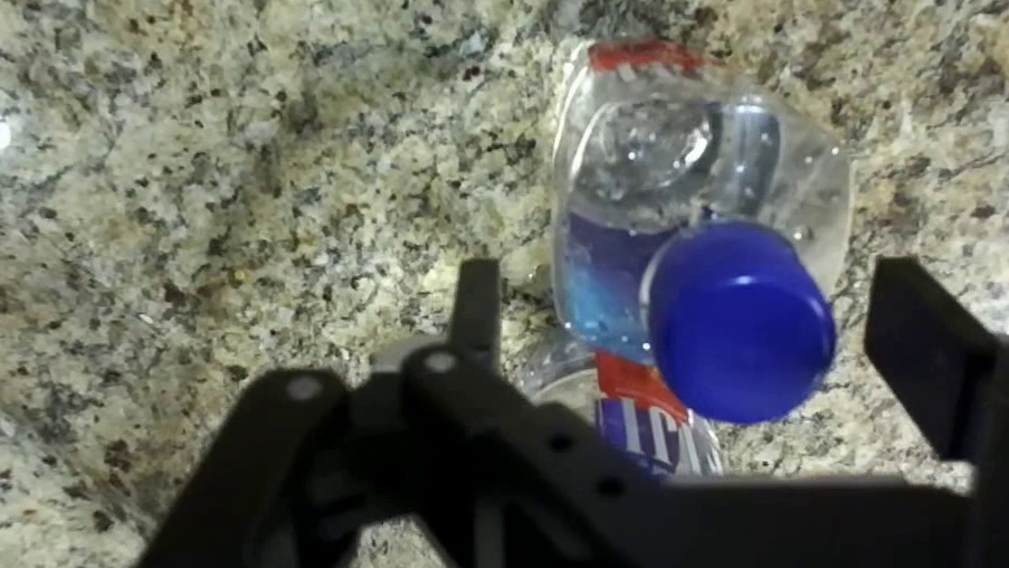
Operator: Suppose the fingers open to 3in. Is the blue cap at x=738, y=308 narrow enough to slip between them? Write 1 for yes and 0 for no.
Robot: 1
Operator: So if the blue cap at x=738, y=308 were to go to where the bottle at x=612, y=389 is, what's that move in the camera's left/right, up/down and forward/back? Report lengths in inches.
Robot: Left 0.4in, down 1.5in, forward 4.9in.
